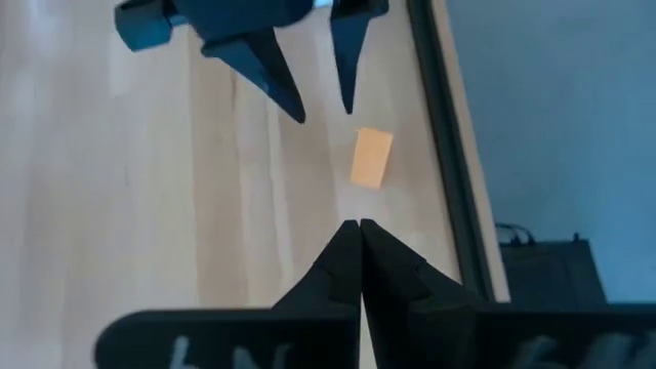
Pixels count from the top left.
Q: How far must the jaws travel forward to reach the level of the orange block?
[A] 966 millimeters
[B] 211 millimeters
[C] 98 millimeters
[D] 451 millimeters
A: [B]
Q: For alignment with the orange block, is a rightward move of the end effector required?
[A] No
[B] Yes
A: [B]
